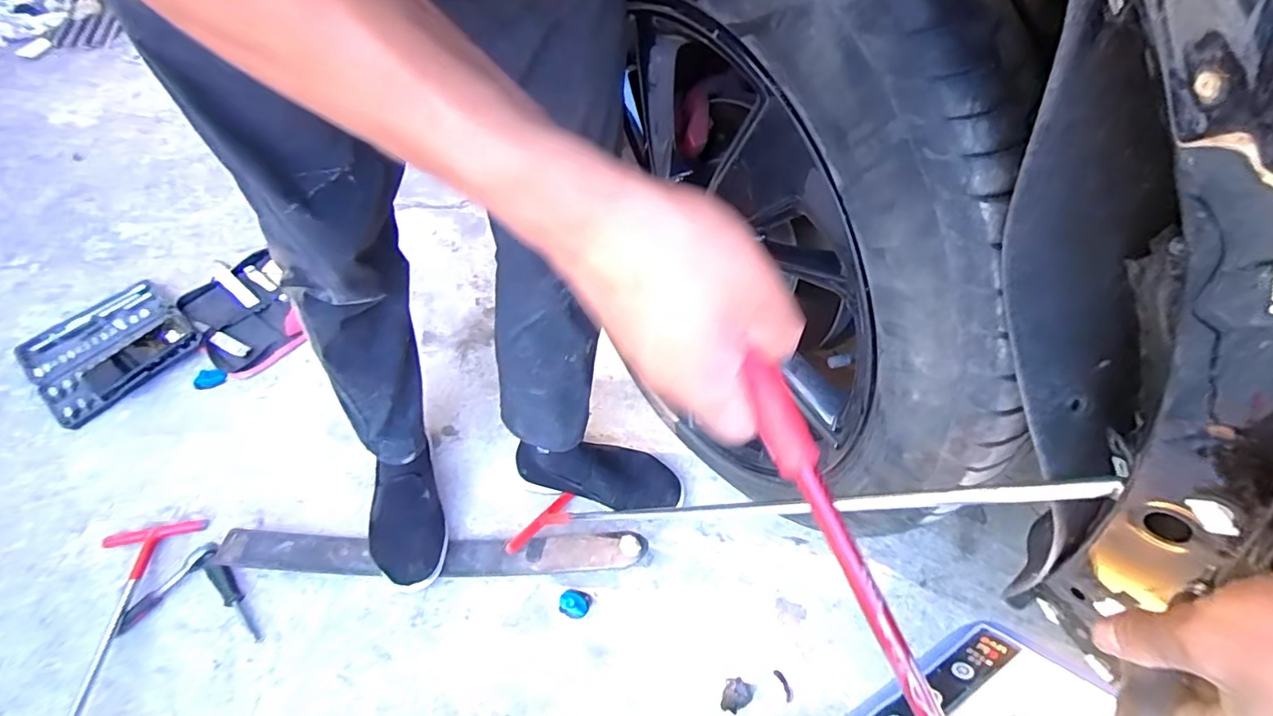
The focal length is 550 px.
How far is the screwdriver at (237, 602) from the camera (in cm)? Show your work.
Edge pixels: (214, 564), (260, 640)
Physical span across the view ~ 12.2 cm
Span in pixels = sqrt((260 - 214)**2 + (640 - 564)**2) = 89 px
Distance = focal length * physical span / span in pixels = 550 * 12.2 / 89 = 75.4 cm
